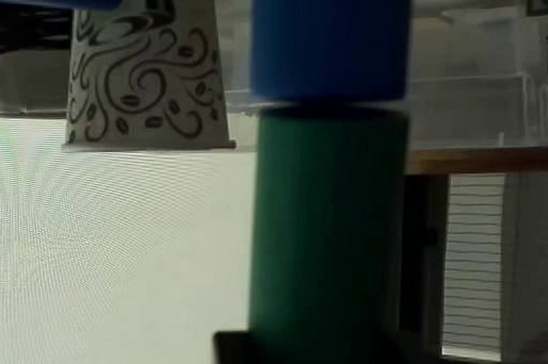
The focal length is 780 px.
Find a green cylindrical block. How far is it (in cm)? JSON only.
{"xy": [331, 149], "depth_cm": 13.8}
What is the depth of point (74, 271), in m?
0.892
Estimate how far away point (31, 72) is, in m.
0.448
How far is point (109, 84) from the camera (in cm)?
35.7
